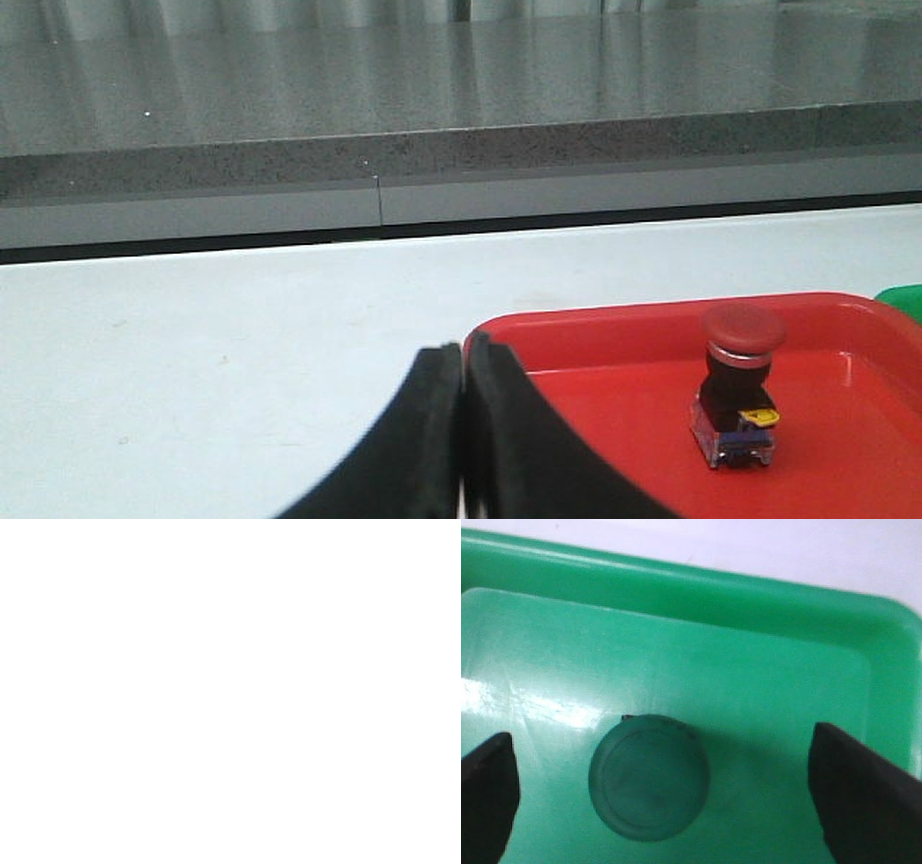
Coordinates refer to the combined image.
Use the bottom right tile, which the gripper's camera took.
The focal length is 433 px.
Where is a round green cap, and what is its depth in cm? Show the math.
Position in the image: (650, 778)
Opposite edges: (643, 841), (654, 715)
Size in pixels = √((654 - 643)² + (841 - 715)²) = 126 px
True size ≈ 4.0 cm
Depth = focal length · true size / size in pixels = 433 · 4.0 / 126 = 13.7 cm
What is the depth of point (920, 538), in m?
0.24
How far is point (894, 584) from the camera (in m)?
0.24
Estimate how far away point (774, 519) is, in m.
0.24
